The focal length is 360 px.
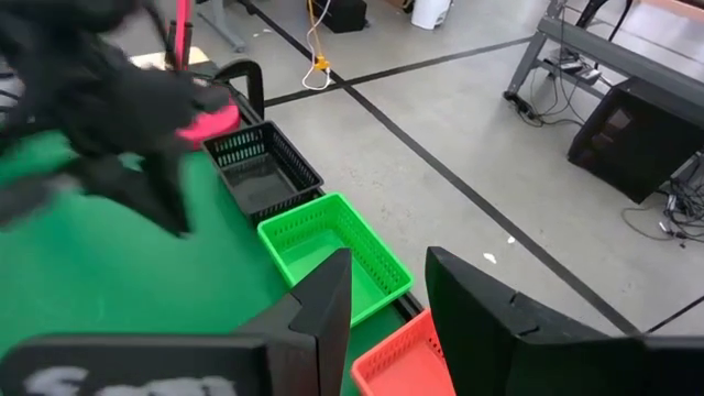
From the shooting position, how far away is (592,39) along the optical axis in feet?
6.674

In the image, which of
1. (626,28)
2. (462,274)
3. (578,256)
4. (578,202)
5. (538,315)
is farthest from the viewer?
(626,28)

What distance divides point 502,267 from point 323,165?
3.108ft

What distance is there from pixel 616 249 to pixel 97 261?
1977 mm

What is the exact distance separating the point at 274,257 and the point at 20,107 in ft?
0.779

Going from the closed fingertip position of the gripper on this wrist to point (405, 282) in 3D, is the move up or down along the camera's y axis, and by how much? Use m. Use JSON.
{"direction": "down", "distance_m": 0.069}

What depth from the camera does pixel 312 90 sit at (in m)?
2.262

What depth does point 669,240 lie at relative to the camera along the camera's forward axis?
1735mm

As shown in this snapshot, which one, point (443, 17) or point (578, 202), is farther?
point (443, 17)

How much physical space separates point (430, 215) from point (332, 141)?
67.0 cm

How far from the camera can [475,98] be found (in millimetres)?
2445

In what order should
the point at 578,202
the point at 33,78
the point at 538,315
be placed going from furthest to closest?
1. the point at 578,202
2. the point at 33,78
3. the point at 538,315

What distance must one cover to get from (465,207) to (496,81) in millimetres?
1411

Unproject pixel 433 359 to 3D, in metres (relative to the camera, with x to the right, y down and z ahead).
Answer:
(0.084, 0.165, 0.372)

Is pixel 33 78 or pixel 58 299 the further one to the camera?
pixel 58 299

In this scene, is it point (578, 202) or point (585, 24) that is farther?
point (585, 24)

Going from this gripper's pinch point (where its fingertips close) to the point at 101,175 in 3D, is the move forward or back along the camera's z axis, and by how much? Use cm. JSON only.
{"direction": "forward", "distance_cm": 12.4}

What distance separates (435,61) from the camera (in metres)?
2.760

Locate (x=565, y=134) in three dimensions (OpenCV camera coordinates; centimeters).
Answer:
(136.0, -42.7, 227.1)

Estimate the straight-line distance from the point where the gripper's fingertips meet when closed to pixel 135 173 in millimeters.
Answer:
222

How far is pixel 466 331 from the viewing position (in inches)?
3.01

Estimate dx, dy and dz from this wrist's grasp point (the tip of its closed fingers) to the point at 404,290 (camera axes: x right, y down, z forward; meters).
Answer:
(0.042, 0.075, 0.263)

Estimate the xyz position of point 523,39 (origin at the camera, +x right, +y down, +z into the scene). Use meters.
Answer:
(1.574, -1.510, 3.292)

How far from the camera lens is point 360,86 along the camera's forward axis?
7.748ft

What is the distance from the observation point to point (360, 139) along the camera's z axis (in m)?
1.969

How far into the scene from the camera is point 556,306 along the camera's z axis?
140.5 cm

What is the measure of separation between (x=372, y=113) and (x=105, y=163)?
200.5 cm
